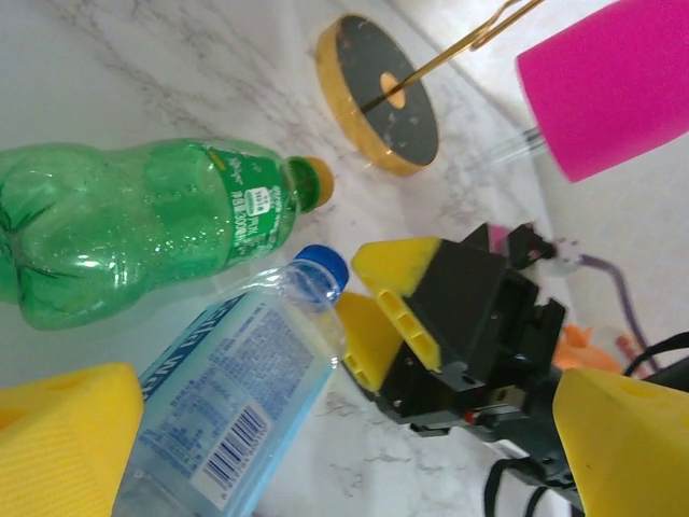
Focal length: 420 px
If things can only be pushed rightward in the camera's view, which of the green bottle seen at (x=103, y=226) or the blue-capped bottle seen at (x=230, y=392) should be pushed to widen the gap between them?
the blue-capped bottle
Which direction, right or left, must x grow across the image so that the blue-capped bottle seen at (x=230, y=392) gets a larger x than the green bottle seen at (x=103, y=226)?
right
